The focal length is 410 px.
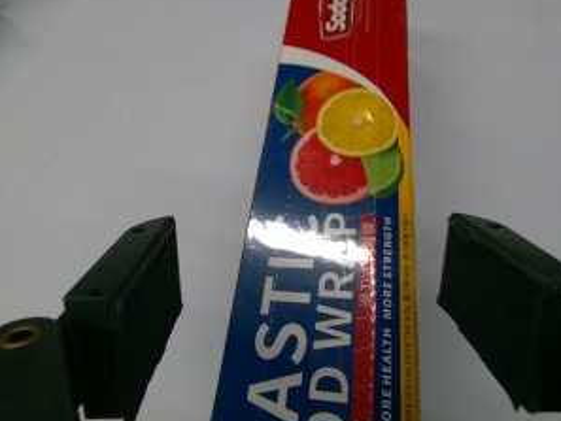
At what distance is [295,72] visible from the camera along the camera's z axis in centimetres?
16.0

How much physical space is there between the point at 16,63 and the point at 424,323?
0.294m

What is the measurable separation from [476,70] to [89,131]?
0.732ft

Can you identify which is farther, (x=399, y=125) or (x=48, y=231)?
(x=48, y=231)

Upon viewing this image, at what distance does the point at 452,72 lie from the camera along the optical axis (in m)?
0.233

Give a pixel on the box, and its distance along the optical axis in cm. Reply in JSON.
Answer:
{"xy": [329, 270], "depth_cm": 12.1}

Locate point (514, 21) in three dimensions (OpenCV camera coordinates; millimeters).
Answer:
(142, -114, 249)

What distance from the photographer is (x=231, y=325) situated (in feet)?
0.379

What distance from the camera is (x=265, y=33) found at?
264 millimetres

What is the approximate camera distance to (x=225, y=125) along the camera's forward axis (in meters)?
0.228

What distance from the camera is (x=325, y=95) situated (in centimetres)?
15.3

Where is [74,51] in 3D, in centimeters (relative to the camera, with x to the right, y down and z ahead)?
(-13.7, -10.5, 27.1)

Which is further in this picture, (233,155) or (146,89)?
(146,89)

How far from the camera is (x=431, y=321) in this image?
16.8 cm

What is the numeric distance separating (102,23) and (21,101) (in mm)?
79

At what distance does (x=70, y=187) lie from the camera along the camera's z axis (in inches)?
8.51

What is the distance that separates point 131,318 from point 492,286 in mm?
68

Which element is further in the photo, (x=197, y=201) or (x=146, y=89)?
(x=146, y=89)
